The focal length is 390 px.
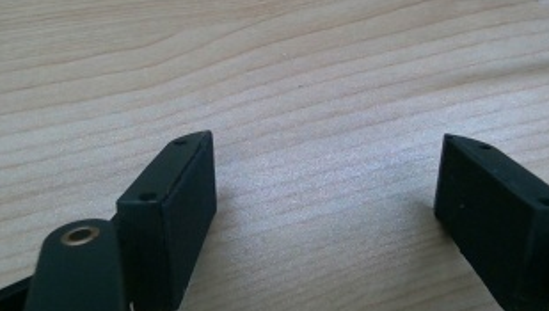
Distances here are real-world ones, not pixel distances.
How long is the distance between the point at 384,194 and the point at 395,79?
4.3 centimetres

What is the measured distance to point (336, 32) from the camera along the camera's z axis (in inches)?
5.46

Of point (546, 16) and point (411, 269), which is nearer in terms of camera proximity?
point (411, 269)

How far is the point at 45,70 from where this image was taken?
0.13 m

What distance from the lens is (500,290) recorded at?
71 millimetres

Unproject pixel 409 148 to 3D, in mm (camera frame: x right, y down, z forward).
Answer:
(42, -2, 117)

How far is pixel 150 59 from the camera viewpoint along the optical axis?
0.439 ft

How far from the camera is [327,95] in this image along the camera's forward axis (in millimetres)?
126

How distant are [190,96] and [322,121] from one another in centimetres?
4.4

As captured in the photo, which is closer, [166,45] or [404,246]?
[404,246]

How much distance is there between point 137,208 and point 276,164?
0.06 meters

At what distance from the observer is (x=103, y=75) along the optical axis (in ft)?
0.43

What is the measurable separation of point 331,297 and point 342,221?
20mm

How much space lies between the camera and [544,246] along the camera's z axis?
6.3 centimetres

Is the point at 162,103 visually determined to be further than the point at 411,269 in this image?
Yes

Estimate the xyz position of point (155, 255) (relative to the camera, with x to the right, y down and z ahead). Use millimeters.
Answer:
(-20, 17, 68)

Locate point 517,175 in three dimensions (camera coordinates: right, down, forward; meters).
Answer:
(0.046, 0.004, 0.071)

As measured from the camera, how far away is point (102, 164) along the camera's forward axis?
0.381 feet

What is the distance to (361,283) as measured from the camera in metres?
0.10

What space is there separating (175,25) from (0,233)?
0.09 m

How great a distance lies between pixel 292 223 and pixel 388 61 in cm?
6.7
